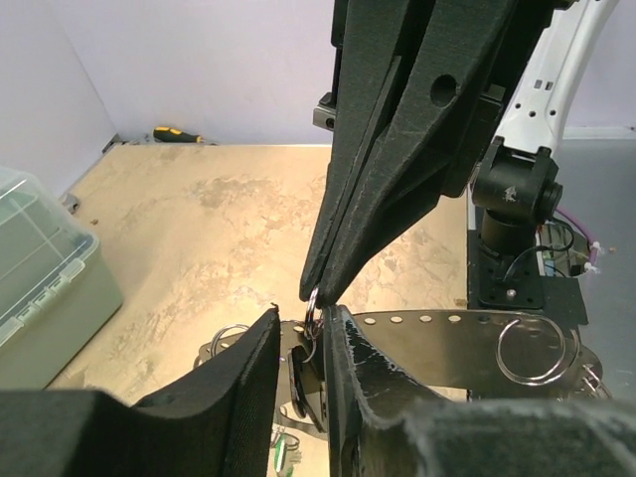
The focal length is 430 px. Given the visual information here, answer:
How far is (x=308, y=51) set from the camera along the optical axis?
2.371 ft

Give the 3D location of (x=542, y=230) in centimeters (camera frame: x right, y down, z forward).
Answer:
(29.0, -1.1, 54.2)

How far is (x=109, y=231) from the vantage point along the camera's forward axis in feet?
2.287

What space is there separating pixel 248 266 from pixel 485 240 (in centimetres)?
31.1

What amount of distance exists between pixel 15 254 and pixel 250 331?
1.364 ft

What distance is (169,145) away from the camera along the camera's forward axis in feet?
2.858

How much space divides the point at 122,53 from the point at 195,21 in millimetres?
182

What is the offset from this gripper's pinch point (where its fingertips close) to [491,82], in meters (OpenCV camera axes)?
(0.068, -0.084, 0.009)

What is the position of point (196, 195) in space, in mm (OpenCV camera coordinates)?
(-207, -73, 733)

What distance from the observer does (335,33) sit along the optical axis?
161mm

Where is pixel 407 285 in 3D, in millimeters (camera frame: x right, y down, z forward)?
(111, 59, 525)

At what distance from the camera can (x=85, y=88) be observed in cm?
86.7

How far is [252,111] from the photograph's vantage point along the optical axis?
0.838m

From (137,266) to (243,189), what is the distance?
21.0 cm

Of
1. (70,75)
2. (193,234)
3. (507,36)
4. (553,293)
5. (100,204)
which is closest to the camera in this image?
(507,36)

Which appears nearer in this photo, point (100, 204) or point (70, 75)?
point (100, 204)

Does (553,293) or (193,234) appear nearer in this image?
(553,293)

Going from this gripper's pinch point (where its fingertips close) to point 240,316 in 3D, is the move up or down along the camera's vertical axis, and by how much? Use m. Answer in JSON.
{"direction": "down", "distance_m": 0.071}

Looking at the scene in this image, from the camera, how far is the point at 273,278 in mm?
568

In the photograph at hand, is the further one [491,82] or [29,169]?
[29,169]

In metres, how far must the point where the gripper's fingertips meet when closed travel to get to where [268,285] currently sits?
0.417

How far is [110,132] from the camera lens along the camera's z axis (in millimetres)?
940

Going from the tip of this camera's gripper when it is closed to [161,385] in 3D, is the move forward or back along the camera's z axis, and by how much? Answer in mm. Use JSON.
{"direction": "forward", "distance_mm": 331}

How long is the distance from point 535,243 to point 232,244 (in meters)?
0.406

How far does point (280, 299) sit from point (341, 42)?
0.412 metres

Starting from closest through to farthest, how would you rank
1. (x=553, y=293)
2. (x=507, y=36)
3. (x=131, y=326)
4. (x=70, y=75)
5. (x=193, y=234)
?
(x=507, y=36) < (x=553, y=293) < (x=131, y=326) < (x=193, y=234) < (x=70, y=75)

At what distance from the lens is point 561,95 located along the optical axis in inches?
16.07
